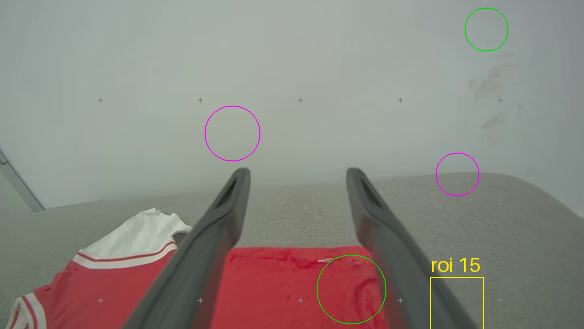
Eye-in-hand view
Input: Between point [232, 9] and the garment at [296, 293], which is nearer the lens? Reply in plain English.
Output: Looks like the garment at [296, 293].
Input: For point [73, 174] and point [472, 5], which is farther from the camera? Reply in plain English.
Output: Point [73, 174], by depth.
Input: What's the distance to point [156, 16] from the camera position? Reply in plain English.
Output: Approximately 20.3 inches.
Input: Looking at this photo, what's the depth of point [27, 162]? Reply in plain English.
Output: It's 30.2 inches away.
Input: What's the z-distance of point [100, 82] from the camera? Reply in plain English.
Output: Looks like 23.6 inches.
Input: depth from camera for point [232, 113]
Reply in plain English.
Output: Close to 23.4 inches.
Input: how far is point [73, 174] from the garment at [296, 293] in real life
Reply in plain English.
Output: Roughly 33.9 inches in a straight line.
